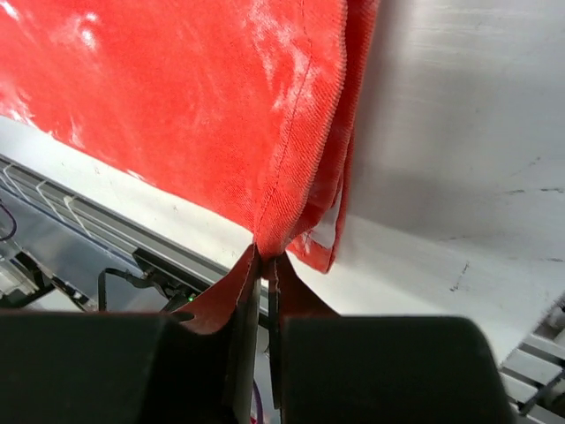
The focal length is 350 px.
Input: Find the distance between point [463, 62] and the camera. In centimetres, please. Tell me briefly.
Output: Point [463, 62] lies at roughly 9.2 centimetres from the camera.
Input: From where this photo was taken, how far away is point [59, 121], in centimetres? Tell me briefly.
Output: From the lens, point [59, 121] is about 23.2 centimetres away.
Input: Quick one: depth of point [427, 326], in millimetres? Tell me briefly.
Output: The z-distance from the camera to point [427, 326] is 33 millimetres.
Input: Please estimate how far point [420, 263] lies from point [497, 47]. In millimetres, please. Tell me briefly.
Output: The distance from point [420, 263] to point [497, 47] is 91 millimetres.
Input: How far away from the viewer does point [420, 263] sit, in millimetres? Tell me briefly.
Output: From the lens, point [420, 263] is about 151 millimetres away.
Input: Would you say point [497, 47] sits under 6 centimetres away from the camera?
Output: No
